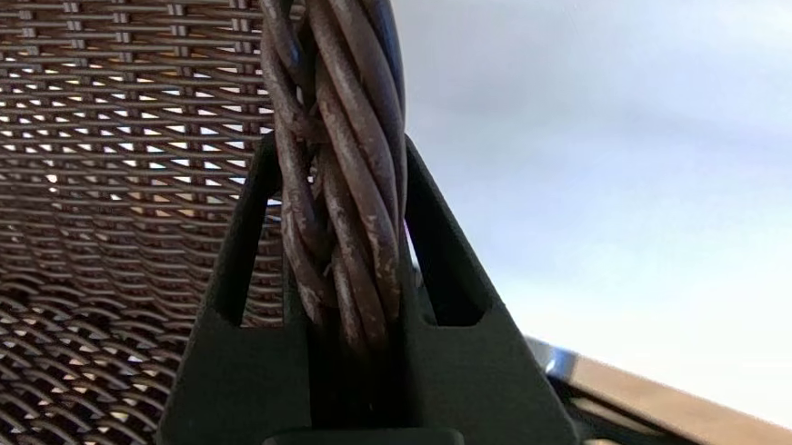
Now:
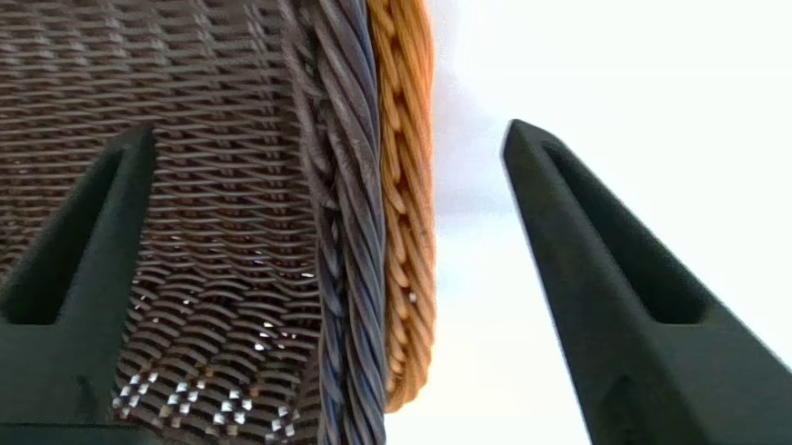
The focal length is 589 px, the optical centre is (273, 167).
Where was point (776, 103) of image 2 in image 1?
out of view
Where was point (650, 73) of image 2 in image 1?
out of view
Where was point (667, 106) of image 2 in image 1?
out of view
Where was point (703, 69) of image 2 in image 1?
out of view
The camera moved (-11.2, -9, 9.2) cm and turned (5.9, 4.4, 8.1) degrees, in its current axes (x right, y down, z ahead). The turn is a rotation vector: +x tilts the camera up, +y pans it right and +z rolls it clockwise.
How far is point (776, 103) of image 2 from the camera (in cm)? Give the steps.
Match in image 1: out of view, so can't triangulate
Depth by eye: about 23.1 cm
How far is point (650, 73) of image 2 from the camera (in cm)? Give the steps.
Match in image 1: out of view, so can't triangulate
Depth by eye: about 24.5 cm
